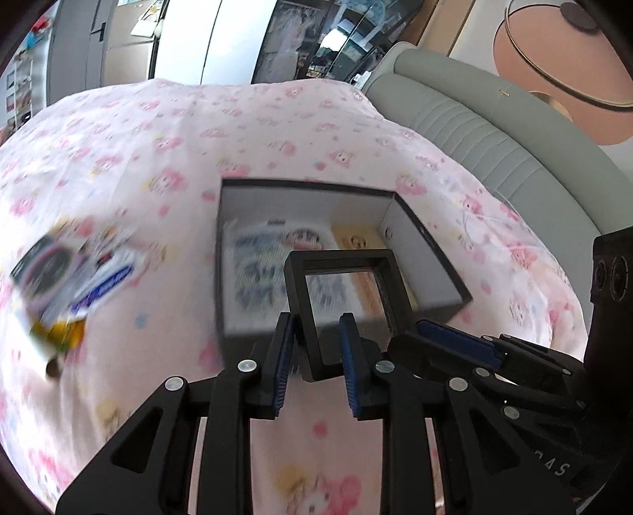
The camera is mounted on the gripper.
camera distance pixel <212, 210> minus pixel <328, 367> = 10.9 inches
more remote of pixel <397, 393> and pixel <425, 238> = pixel <425, 238>
grey padded headboard position in the image = <495, 159>
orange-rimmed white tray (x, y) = orange-rimmed white tray not visible
